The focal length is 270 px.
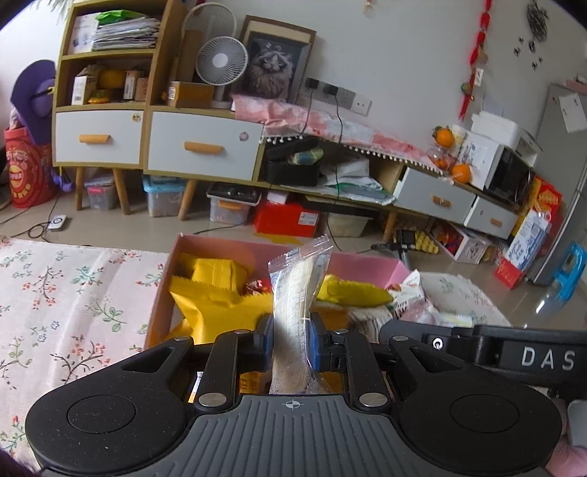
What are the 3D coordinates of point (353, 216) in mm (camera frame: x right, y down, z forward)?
(241, -151, 1084)

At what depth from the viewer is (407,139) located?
3.816 ft

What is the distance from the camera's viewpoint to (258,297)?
16.3 cm

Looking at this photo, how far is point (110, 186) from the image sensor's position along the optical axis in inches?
31.74

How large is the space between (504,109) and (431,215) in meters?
0.988

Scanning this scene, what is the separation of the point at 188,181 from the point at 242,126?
0.878 feet

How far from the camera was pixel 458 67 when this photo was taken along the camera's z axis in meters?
0.977

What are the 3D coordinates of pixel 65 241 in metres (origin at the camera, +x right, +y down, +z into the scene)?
(-0.743, -0.041, 0.659)

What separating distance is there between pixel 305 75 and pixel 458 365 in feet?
3.792

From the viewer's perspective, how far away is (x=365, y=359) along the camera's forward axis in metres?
0.079

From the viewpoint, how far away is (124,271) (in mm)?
240

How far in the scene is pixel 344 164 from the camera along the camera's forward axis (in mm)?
992

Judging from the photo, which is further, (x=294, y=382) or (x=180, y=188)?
(x=180, y=188)

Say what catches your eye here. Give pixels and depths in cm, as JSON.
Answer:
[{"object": "pink box", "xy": [235, 247], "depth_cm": 25.3}, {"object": "low wooden cabinet", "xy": [198, 143], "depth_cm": 77.0}, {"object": "floral tablecloth", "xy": [66, 294], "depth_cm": 19.0}, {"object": "pale cream snack", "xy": [297, 290], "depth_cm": 14.5}]

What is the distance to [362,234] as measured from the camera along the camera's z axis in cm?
118.7

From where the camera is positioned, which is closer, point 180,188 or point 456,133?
point 180,188

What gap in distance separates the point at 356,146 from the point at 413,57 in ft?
2.093
